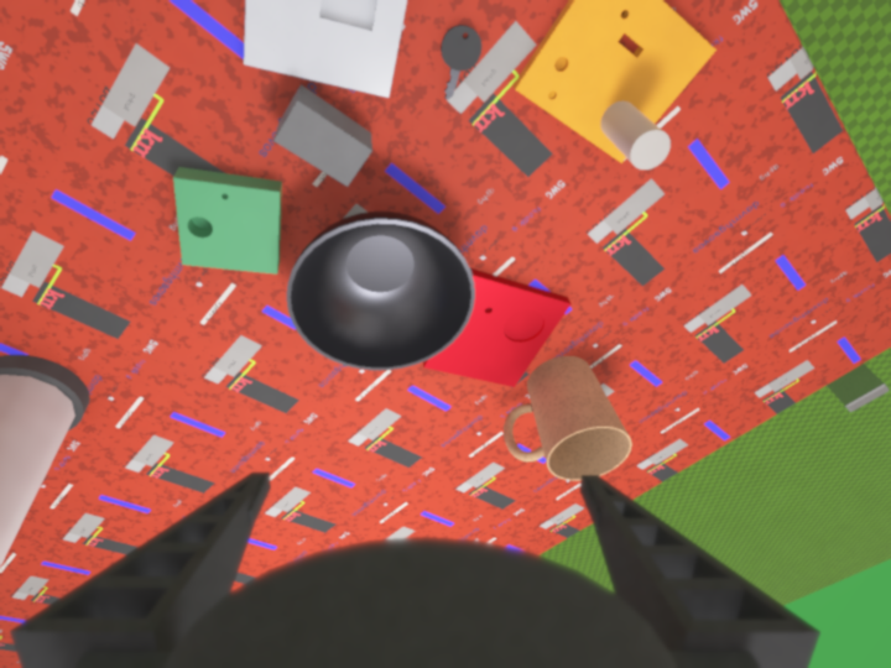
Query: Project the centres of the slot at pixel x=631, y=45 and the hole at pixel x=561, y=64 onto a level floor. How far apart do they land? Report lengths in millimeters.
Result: 48 millimeters
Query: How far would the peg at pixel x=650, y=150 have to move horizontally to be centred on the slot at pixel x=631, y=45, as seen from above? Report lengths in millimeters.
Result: 50 millimeters
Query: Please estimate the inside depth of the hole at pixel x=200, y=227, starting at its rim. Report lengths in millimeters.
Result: 13 millimeters
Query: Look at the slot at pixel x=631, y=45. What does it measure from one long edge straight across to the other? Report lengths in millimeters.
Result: 7 millimeters
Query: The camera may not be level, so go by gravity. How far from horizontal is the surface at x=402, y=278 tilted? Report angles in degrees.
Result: 2°
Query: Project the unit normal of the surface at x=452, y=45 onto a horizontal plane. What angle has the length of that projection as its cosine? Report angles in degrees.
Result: 90°
